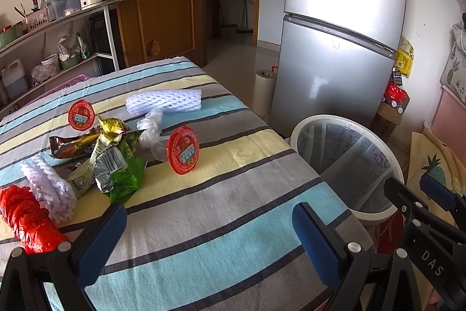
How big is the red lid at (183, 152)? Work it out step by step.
Actual size: about 4.7 cm
Edge pixels: (183, 126), (183, 174)
Size in pixels = 174 - 126 = 48 px
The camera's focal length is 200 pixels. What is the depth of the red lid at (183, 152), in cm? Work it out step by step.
Depth = focal length * actual size / size in pixels = 200 * 4.7 / 48 = 19.6 cm
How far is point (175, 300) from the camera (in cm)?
11.3
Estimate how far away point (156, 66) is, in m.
0.444
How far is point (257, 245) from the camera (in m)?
0.145
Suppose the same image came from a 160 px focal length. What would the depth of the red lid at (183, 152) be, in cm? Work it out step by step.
Depth = focal length * actual size / size in pixels = 160 * 4.7 / 48 = 15.7 cm
